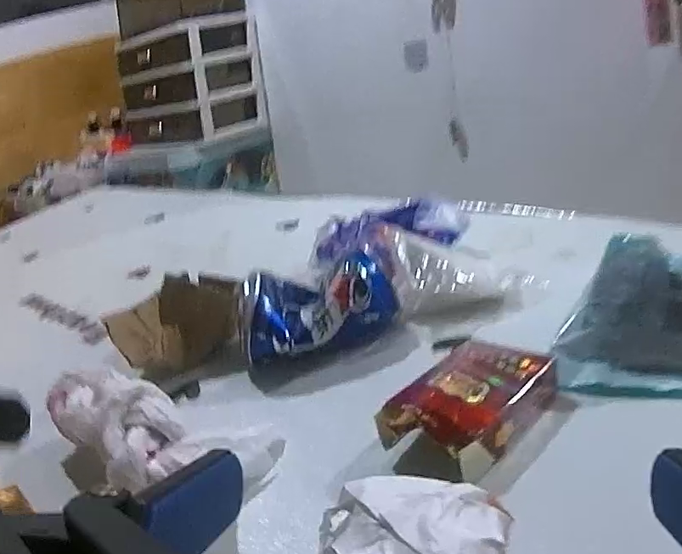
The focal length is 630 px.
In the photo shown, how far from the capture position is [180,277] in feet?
1.377

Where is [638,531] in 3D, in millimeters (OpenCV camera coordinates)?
(113, 100, 211)

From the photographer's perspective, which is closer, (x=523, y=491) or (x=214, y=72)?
(x=523, y=491)

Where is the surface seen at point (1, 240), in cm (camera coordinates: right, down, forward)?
(-58.0, -6.5, 96.0)

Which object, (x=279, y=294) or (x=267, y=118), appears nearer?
(x=279, y=294)

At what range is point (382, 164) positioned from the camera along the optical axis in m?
1.353

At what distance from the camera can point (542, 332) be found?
0.372 meters

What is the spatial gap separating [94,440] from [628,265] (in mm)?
290

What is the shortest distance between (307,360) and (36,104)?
156.5cm

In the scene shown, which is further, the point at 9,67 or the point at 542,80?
the point at 9,67

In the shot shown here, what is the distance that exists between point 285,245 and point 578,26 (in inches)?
26.21

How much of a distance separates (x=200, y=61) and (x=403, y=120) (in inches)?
19.38

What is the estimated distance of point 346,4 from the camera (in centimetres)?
124.9

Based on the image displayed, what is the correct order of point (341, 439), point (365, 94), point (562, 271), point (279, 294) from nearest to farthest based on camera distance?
point (341, 439), point (279, 294), point (562, 271), point (365, 94)

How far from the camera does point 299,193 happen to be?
1.568m

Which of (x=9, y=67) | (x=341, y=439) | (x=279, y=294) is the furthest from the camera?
(x=9, y=67)

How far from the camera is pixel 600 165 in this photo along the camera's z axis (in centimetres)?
101.5

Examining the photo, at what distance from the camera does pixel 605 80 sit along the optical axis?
0.948 m

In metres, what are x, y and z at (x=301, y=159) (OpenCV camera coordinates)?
(-0.098, -0.284, 1.512)

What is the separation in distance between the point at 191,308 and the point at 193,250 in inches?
10.48

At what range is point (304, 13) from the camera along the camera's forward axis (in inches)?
52.67

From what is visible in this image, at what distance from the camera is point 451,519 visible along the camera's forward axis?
0.188 meters

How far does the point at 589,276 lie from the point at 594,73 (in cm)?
67.3
